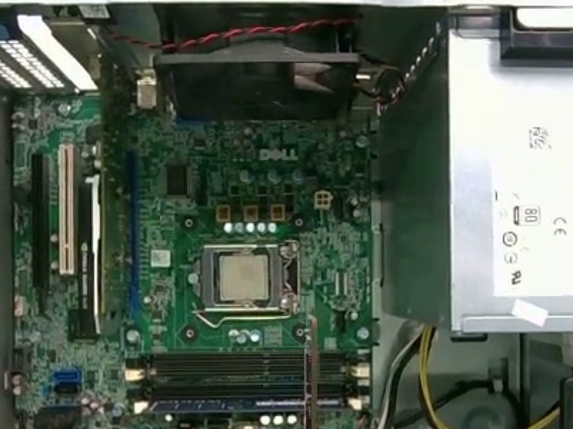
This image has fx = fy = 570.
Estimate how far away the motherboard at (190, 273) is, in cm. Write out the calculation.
Physical size ≈ 24.2 cm
Endpoints: (14, 272), (371, 276)
Apparent size = √((371 − 14)² + (276 − 272)²) = 357 px
Distance from the camera = focal length × physical size ÷ apparent size = 570 × 24.2 ÷ 357 = 38.6 cm
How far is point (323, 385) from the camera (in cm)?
38.1
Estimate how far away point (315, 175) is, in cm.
38.8
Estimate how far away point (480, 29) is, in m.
0.246
